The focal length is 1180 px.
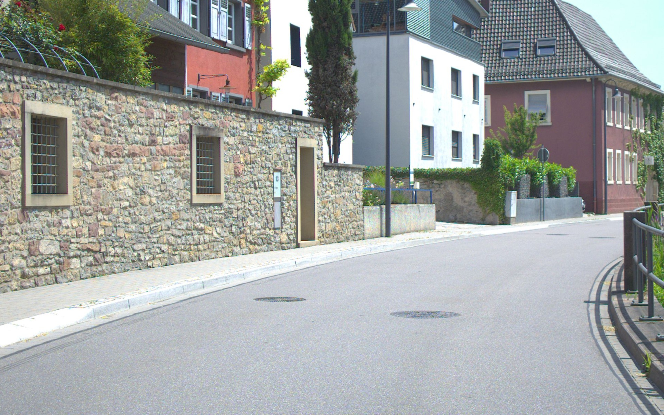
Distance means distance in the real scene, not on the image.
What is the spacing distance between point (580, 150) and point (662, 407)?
55.5 metres

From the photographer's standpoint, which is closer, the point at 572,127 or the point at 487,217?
the point at 487,217

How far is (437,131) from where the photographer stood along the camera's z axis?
5068cm

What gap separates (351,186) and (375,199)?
2963 millimetres

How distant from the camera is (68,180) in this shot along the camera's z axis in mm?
16727

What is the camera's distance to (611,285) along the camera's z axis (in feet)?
64.1

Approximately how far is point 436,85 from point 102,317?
125 feet

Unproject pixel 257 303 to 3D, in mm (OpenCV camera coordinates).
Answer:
(-958, 1310, 15676)

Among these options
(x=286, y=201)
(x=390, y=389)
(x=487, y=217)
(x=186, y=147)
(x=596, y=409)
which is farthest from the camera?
(x=487, y=217)

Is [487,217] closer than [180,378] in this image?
No

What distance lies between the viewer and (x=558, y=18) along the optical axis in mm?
66425

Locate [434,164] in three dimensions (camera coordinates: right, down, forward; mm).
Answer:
(4365, -1620, 49600)

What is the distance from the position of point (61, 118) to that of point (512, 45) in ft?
170

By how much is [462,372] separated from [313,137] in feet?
54.8

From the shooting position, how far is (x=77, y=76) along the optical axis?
18.9m

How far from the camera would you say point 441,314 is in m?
14.7

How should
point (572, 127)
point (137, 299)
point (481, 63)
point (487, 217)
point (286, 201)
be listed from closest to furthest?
point (137, 299) → point (286, 201) → point (487, 217) → point (481, 63) → point (572, 127)

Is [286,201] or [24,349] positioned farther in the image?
[286,201]

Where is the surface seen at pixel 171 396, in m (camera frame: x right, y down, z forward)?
(-1.16, 1.41, 8.68)

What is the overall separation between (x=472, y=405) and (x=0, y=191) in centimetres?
810

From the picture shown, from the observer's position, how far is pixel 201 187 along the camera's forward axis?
21.1 metres

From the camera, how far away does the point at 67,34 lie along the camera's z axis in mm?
17294

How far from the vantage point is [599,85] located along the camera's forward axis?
62.6 meters
